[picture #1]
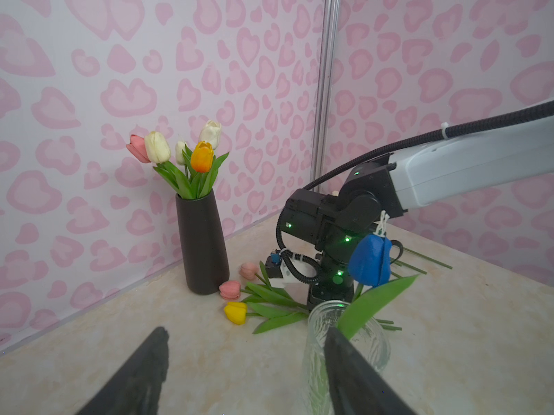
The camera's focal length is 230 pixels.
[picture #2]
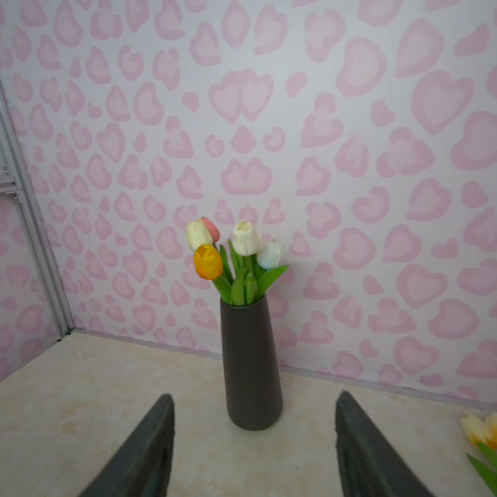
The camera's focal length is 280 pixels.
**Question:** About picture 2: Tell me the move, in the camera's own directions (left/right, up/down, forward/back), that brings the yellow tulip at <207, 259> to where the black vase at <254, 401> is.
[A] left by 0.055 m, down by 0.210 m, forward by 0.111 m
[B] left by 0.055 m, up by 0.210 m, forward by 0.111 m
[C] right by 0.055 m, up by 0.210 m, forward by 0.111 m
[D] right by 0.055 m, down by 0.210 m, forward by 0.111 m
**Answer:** [D] right by 0.055 m, down by 0.210 m, forward by 0.111 m

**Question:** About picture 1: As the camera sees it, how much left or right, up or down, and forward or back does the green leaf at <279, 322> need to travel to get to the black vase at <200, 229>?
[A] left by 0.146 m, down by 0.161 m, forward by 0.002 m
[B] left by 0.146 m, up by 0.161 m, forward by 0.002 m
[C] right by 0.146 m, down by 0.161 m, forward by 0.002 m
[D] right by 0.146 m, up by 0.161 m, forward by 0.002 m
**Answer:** [B] left by 0.146 m, up by 0.161 m, forward by 0.002 m

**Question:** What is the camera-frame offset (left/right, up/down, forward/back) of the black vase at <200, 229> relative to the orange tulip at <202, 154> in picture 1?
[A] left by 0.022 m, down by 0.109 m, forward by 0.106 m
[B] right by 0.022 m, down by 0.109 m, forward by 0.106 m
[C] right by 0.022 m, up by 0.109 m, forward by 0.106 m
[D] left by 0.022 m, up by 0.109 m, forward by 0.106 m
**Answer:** [A] left by 0.022 m, down by 0.109 m, forward by 0.106 m

